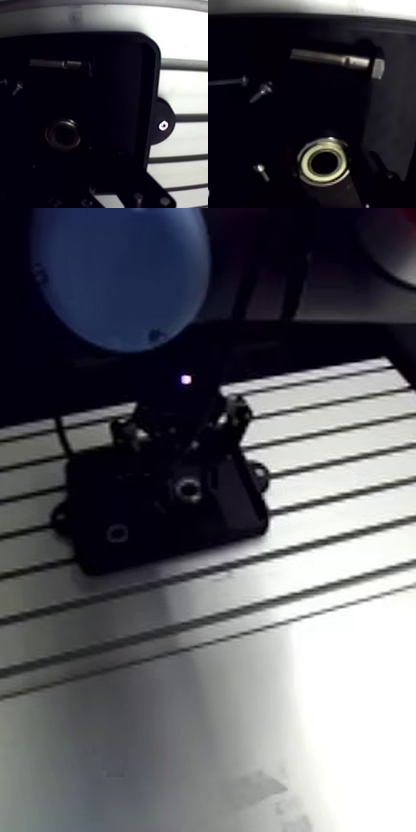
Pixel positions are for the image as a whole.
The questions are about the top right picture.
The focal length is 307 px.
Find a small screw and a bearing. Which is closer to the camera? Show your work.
Small screw: pixel (260, 92), depth ≈ 15.8 cm
Bearing: pixel (324, 163), depth ≈ 18.1 cm
Comparison: 15.8 < 18.1
Closer to the camera: small screw
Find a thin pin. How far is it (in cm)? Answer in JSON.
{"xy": [218, 84], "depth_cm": 15.8}
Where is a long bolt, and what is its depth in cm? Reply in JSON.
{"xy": [336, 59], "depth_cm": 14.5}
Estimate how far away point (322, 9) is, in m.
0.147
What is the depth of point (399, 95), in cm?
16.5
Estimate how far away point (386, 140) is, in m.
0.180
